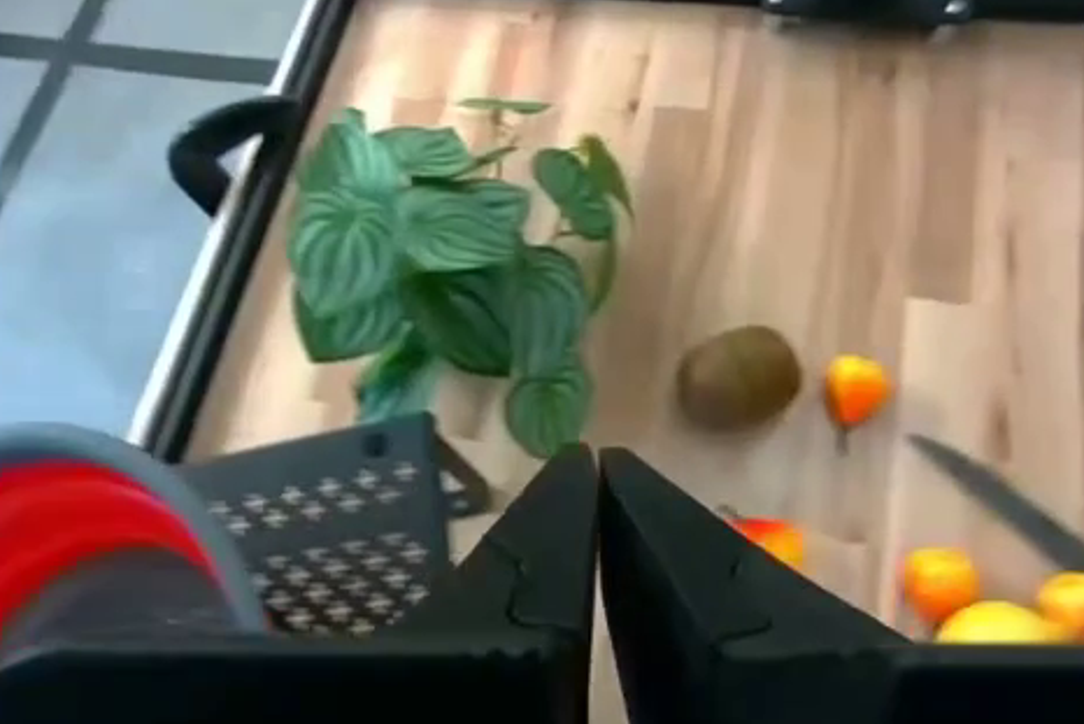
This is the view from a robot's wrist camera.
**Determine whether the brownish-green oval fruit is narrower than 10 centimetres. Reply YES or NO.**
YES

